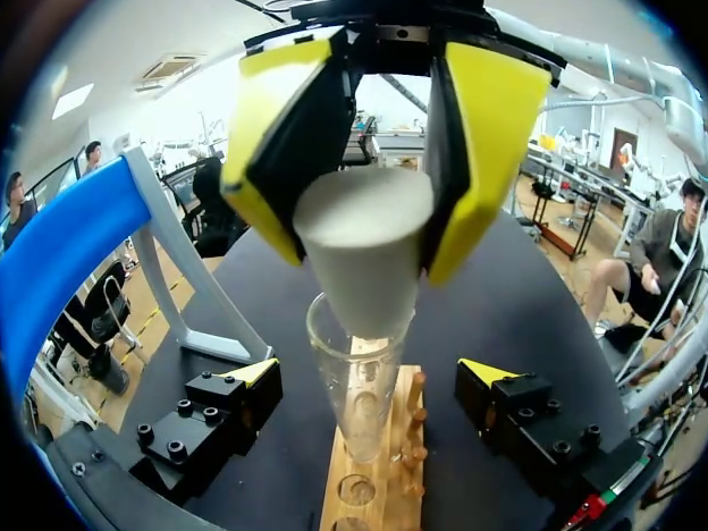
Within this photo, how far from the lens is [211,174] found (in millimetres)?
920

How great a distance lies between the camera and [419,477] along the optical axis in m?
0.14

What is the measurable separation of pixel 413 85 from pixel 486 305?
5157mm

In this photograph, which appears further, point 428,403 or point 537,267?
point 537,267

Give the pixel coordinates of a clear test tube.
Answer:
[359,381]

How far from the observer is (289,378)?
25.2 centimetres

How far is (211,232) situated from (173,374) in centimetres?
106.6

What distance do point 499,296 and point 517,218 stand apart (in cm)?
217.7

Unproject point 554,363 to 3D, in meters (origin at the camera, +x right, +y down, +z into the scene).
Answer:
(0.259, 0.126, 0.213)

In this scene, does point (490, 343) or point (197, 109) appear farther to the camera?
point (197, 109)

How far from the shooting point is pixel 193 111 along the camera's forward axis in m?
3.11

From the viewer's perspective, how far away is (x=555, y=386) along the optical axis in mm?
188

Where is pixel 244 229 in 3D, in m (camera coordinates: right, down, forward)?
(-0.557, -0.184, 1.130)

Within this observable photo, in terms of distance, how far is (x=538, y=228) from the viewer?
5.980 ft

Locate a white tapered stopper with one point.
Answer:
(363,246)

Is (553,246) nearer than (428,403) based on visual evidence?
No

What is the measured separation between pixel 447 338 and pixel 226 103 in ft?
17.23

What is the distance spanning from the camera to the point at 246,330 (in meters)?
0.24

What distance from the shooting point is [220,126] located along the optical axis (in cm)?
259.1
